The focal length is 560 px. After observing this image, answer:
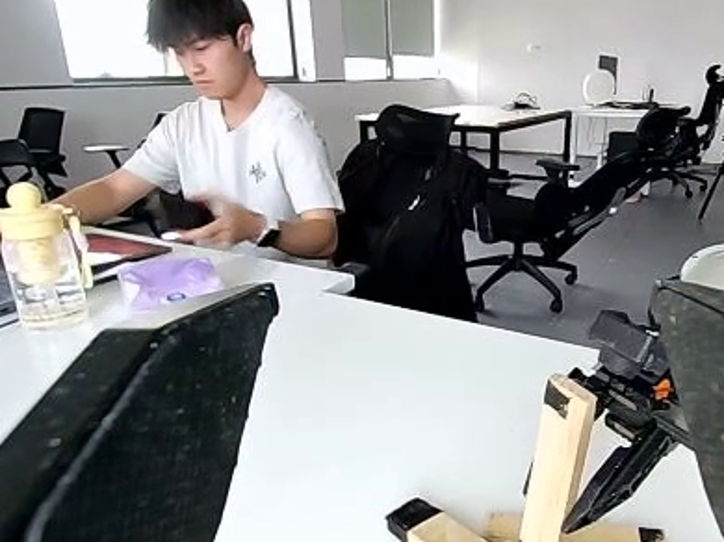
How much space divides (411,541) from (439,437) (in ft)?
0.429

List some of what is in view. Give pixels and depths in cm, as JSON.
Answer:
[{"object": "tilted held leg", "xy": [559, 457], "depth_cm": 31.0}]

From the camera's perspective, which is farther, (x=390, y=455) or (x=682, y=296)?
(x=390, y=455)

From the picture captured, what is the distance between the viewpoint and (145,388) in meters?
0.068

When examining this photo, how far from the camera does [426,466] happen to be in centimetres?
48.6

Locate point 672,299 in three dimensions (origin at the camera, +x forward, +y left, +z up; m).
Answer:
(0.084, -0.050, -0.005)

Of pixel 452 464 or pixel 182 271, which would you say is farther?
pixel 182 271

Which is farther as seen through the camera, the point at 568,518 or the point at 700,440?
the point at 568,518

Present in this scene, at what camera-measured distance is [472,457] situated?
1.609ft

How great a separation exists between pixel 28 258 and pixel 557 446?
690 mm

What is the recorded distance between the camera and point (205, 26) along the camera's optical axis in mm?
1099

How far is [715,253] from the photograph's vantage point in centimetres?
32.6

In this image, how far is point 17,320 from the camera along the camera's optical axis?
2.701 ft

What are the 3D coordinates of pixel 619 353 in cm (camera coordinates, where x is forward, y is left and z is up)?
(27.7, -13.3, -4.3)

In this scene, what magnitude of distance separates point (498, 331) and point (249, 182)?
71.1cm

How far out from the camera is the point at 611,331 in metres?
0.276

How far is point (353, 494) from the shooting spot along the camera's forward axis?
467 millimetres

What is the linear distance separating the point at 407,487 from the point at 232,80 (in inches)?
36.86
